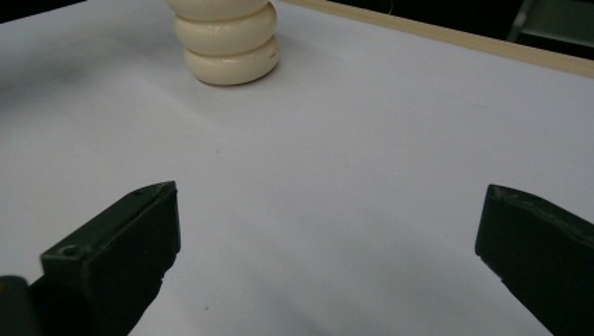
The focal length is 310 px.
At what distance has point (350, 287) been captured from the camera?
166 millimetres

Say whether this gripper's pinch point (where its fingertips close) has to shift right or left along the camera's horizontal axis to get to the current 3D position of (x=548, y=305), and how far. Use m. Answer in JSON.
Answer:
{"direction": "right", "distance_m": 0.049}

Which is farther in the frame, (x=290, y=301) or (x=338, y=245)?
(x=338, y=245)

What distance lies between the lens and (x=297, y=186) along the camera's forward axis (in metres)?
0.219

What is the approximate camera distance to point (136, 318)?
0.069 metres

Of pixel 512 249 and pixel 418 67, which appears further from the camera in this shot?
pixel 418 67

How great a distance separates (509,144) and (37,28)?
0.642m

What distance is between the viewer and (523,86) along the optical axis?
28.9 centimetres

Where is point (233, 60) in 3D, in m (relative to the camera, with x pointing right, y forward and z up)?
(-0.061, 0.293, 0.103)

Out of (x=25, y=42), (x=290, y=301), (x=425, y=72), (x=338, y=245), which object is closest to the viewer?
(x=290, y=301)

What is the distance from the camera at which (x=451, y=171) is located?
0.218 meters

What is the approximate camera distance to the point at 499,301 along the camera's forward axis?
156 mm

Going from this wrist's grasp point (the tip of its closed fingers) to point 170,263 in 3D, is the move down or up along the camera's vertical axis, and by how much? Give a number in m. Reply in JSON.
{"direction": "down", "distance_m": 0.020}

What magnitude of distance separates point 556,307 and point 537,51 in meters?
0.437

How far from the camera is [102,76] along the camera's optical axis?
352 mm

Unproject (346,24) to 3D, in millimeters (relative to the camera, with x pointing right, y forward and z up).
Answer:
(68, 415, 196)

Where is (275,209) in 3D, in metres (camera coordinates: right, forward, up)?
(-0.014, 0.206, -0.028)

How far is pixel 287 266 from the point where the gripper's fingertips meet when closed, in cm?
8.3

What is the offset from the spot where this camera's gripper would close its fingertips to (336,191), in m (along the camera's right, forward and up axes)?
(0.019, 0.101, -0.010)

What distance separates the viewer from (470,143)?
238 millimetres

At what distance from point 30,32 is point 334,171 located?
1.737 ft

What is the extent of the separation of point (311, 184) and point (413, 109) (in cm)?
12.6

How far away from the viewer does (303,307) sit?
6.31 inches

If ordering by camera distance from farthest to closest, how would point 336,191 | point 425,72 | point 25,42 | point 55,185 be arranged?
point 25,42 → point 425,72 → point 55,185 → point 336,191

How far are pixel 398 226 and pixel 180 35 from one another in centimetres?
26.1

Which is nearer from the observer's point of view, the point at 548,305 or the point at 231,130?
the point at 548,305

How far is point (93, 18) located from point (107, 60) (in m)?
0.178
